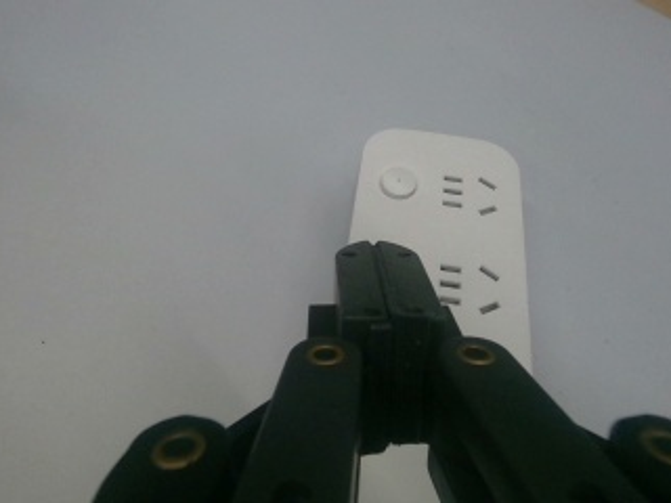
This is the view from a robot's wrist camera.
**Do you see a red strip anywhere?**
No.

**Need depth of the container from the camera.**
Not visible.

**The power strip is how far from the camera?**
17.6 cm.

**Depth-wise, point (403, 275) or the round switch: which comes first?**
Point (403, 275).

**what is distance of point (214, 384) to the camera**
17.3 cm.

